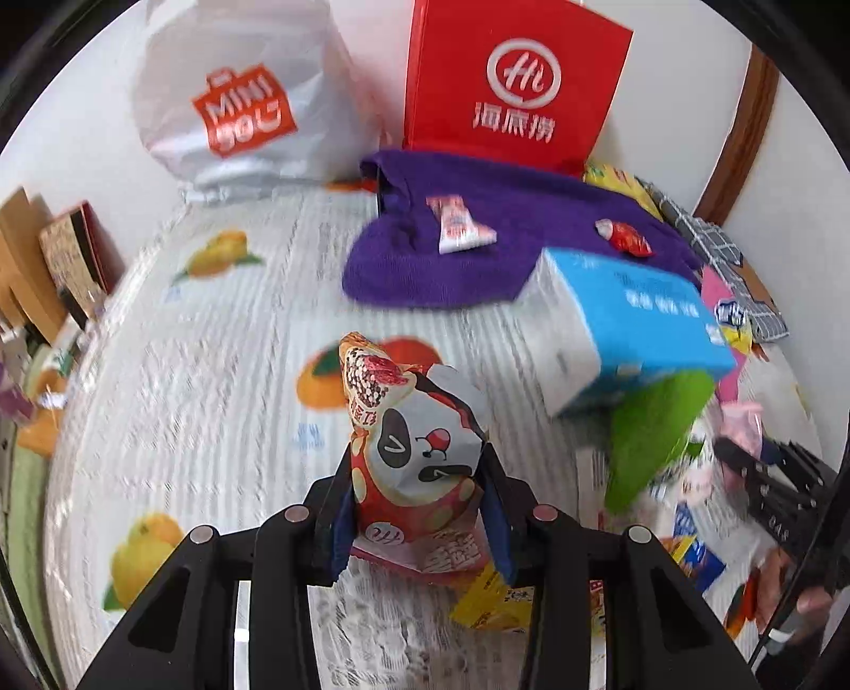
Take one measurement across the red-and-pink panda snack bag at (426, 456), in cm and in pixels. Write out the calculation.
Real size ≈ 3.6 cm
Endpoints: (351, 461), (480, 453)
Size in the image = √((480 - 351)² + (461 - 453)²) = 129 px
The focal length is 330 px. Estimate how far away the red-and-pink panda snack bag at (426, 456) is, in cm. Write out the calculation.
Depth = focal length · real size / size in the image = 330 · 3.6 / 129 = 9.2 cm
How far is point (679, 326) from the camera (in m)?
0.151
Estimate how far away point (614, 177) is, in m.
0.359
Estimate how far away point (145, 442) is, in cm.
13.4
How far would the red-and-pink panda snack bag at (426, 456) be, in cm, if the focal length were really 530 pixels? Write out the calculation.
Depth = focal length · real size / size in the image = 530 · 3.6 / 129 = 14.8 cm
